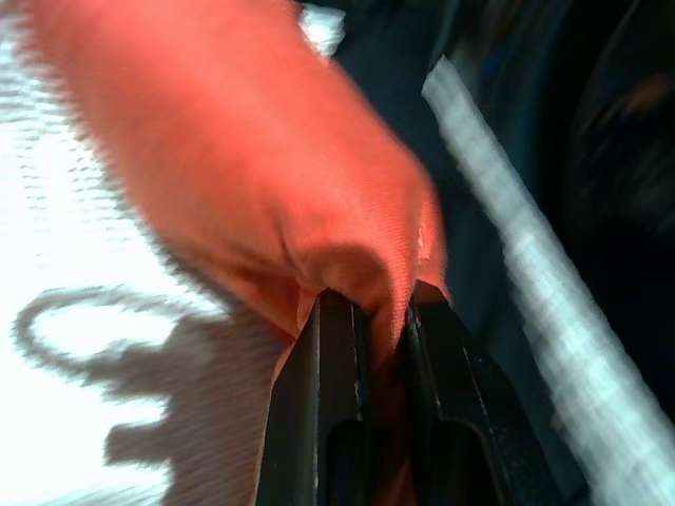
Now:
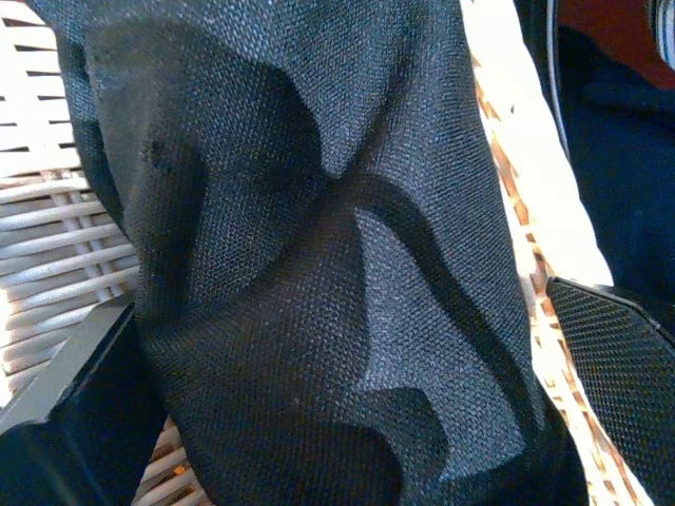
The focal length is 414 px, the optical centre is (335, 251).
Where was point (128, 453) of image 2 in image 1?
on the gripper
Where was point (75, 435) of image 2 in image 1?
on the gripper
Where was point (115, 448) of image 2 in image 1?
on the gripper
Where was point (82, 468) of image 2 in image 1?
on the gripper
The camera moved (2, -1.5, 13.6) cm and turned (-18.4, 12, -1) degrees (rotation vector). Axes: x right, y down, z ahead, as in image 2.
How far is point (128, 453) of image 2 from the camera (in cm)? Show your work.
Match in image 1: it moves with the camera, so can't triangulate
Estimated depth ≈ 7.3 cm
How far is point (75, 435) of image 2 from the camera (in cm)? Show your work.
Match in image 1: it moves with the camera, so can't triangulate
Estimated depth ≈ 5.8 cm
